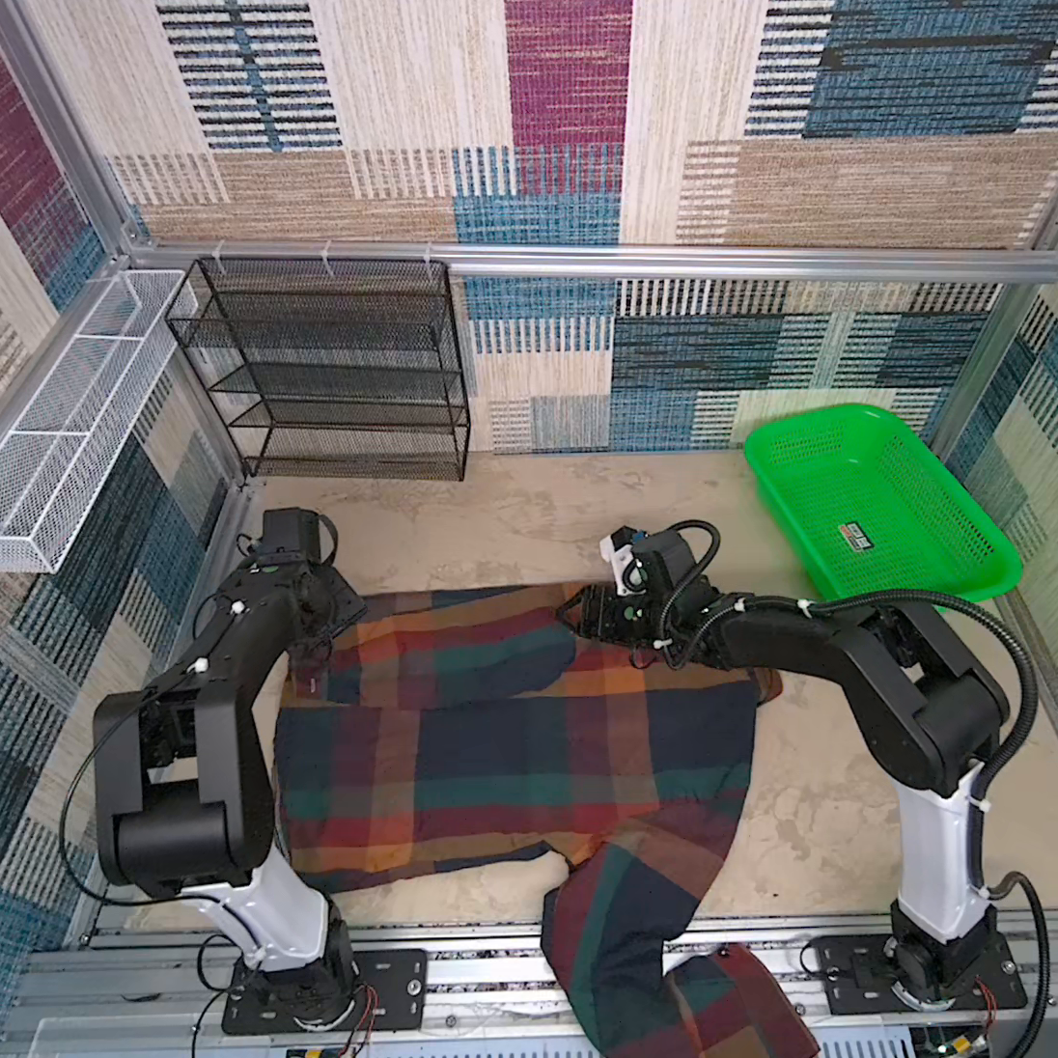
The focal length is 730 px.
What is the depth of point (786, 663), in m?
0.670
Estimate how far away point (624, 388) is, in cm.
118.1
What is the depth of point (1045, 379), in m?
0.999
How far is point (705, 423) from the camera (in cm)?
123.6
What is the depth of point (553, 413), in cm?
121.0
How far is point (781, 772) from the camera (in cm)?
89.2
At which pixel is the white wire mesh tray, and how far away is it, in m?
(38, 490), 0.731 m
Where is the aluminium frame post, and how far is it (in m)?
(1044, 251), 0.963 m
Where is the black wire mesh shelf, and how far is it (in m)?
(313, 367), 1.128 m
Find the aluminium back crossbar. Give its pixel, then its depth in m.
(1044, 262), 0.963 m
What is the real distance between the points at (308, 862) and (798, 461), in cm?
90.7
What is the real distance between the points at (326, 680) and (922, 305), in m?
0.989
